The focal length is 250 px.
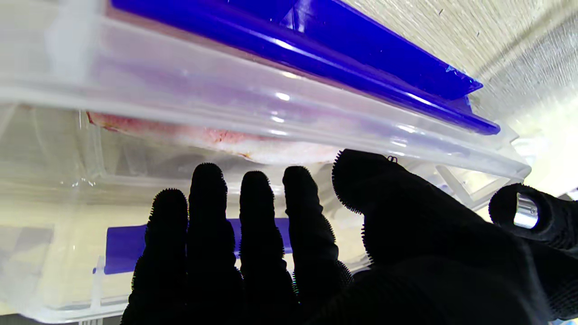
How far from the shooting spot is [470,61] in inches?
5.62

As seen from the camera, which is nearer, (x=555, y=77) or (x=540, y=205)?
(x=540, y=205)

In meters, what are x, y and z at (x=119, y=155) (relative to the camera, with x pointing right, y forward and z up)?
(-0.086, 0.131, 0.004)

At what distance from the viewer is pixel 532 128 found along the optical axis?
0.783 feet

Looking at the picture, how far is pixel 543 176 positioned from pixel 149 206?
563 mm

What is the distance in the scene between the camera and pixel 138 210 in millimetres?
174

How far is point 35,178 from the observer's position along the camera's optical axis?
0.418ft

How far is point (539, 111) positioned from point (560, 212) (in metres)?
0.166

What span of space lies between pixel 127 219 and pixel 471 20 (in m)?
0.238

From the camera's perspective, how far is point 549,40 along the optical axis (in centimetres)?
14.5

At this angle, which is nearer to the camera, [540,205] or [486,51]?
[540,205]

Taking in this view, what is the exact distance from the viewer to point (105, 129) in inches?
4.48

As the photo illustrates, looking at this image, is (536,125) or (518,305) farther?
(536,125)

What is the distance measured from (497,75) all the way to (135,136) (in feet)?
0.727

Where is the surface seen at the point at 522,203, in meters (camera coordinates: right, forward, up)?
(0.107, 0.107, -0.018)

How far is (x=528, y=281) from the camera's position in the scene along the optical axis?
0.047 metres

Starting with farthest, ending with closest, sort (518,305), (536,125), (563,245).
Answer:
(536,125) > (563,245) > (518,305)

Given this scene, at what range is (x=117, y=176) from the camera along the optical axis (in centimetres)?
14.3

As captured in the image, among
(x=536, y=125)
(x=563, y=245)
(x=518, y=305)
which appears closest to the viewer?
(x=518, y=305)

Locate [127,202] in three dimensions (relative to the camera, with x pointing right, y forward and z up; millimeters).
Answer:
(-102, 163, -26)

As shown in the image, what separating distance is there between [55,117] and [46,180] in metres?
0.049

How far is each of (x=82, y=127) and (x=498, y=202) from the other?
0.192 meters

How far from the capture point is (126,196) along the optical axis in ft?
0.523
